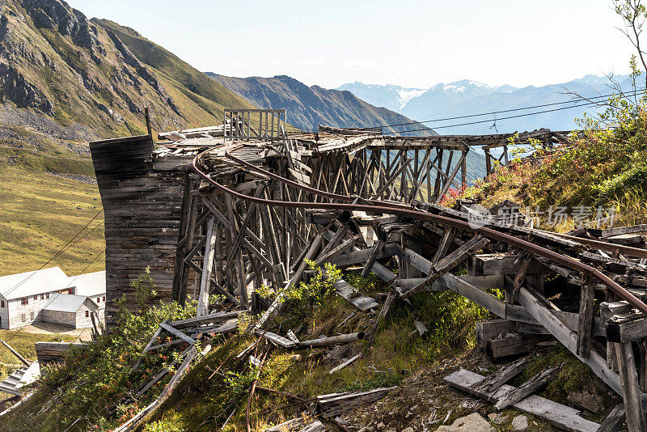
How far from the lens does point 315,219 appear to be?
7.86 meters

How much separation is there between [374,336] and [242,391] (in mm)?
1729

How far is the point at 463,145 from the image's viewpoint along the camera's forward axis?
22.2m

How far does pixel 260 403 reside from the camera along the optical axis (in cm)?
529

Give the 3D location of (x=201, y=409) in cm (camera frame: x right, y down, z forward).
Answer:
(-153, 243, 576)

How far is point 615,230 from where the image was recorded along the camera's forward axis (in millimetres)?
5262

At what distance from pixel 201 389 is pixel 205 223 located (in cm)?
835

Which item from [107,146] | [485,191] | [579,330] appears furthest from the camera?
[107,146]

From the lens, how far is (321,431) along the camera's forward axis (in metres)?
4.39

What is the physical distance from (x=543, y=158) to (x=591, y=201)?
2.84 m

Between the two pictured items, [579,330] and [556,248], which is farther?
[556,248]

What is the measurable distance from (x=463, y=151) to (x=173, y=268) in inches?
560

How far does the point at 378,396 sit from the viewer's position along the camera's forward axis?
466cm

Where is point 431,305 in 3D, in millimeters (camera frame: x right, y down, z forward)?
(1375, 1138, 5844)

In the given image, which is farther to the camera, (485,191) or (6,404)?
(6,404)

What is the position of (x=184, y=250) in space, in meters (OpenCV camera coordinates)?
(-3.61, 0.90, 11.95)

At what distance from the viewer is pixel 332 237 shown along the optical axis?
296 inches

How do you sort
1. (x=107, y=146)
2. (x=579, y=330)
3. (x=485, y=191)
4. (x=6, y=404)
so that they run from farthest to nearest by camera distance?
1. (x=6, y=404)
2. (x=107, y=146)
3. (x=485, y=191)
4. (x=579, y=330)

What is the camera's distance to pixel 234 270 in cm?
1404

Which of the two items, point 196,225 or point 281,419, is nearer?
point 281,419

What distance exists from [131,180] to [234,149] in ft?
13.3

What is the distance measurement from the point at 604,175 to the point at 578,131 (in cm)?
247

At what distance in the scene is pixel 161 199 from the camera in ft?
51.8
